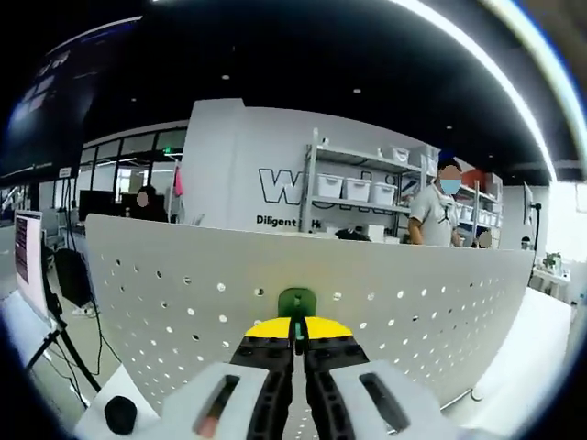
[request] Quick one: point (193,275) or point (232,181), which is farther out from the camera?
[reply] point (232,181)
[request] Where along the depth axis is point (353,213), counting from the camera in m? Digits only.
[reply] 2.63
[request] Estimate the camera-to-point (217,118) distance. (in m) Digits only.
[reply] 2.33
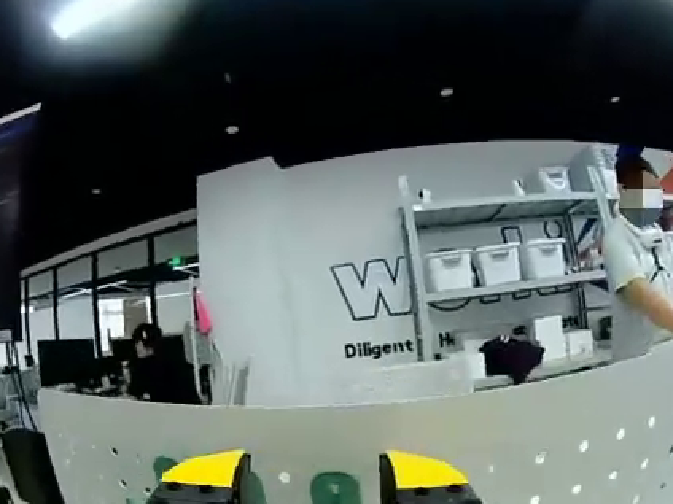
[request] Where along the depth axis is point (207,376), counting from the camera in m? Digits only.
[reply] 2.45
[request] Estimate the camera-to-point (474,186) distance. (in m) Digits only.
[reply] 2.67
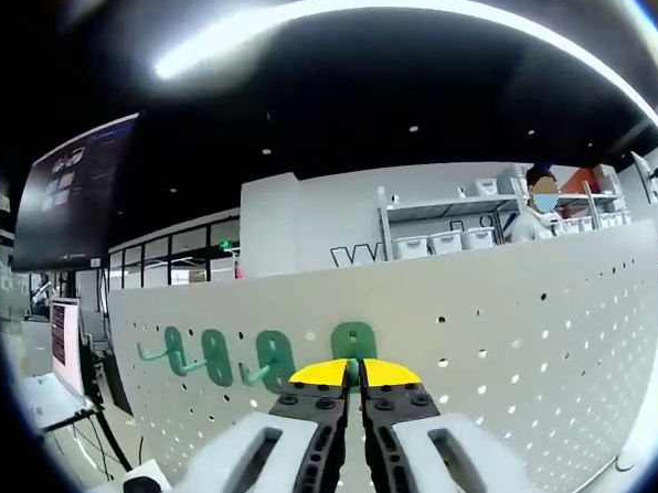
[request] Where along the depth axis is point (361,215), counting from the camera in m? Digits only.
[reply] 2.75
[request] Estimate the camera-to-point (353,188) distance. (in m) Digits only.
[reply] 2.83
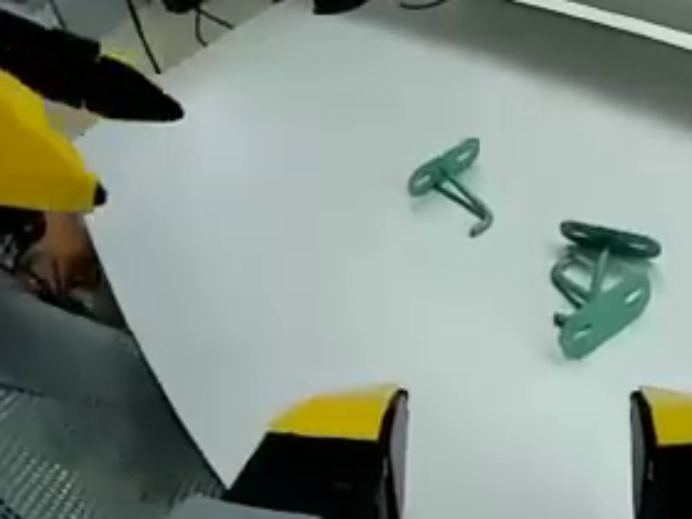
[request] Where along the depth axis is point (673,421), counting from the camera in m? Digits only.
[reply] 0.08
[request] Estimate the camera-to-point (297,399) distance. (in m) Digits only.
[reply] 0.22
